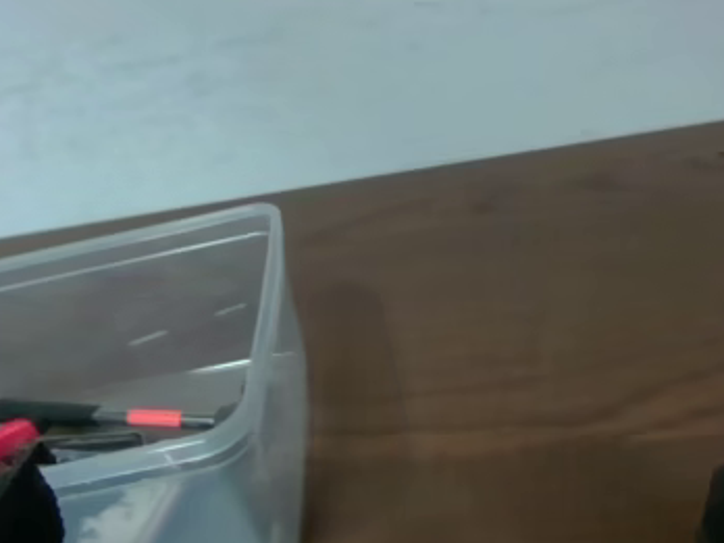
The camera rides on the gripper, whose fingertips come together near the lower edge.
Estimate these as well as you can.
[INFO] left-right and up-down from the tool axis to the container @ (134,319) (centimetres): left by 14.1, then down by 11.5
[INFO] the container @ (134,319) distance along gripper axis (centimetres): 27.2
